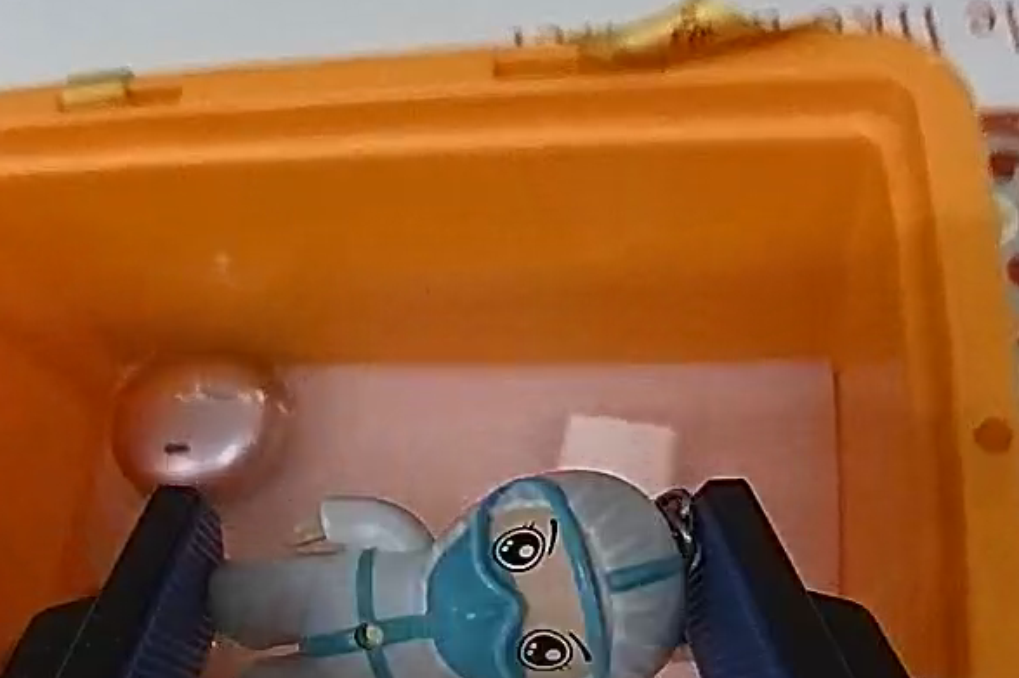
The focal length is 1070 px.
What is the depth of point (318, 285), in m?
0.315
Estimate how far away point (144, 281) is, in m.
0.326
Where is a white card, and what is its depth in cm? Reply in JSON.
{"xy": [608, 439], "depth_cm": 30.5}
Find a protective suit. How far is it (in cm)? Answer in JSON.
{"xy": [452, 604], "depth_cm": 10.5}
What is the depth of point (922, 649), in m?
0.173
